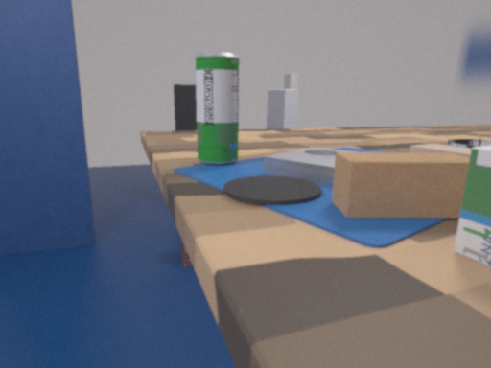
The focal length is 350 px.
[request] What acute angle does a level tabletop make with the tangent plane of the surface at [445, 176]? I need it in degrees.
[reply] 90 deg.
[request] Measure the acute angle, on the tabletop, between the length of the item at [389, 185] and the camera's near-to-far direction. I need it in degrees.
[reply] 88 deg.
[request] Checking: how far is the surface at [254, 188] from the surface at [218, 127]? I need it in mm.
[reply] 132 millimetres.
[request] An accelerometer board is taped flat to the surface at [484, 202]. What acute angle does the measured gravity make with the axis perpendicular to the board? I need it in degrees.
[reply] 90 deg.
